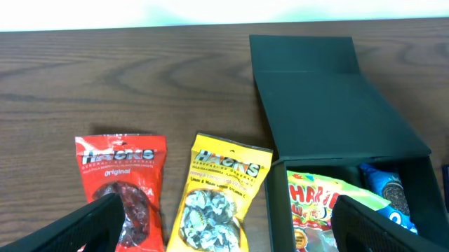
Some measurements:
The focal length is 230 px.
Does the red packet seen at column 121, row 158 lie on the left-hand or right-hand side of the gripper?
left

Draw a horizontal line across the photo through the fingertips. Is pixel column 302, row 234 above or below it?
below

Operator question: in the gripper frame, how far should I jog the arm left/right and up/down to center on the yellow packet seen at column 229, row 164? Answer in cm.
0.5 right, 10.8 down

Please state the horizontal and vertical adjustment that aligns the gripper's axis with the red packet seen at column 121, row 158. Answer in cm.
13.7 left, 9.6 down

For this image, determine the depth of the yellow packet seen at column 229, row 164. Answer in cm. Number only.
30.6

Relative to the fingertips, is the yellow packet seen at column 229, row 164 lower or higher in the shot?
higher

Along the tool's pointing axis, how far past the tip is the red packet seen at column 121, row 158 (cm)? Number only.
17.6

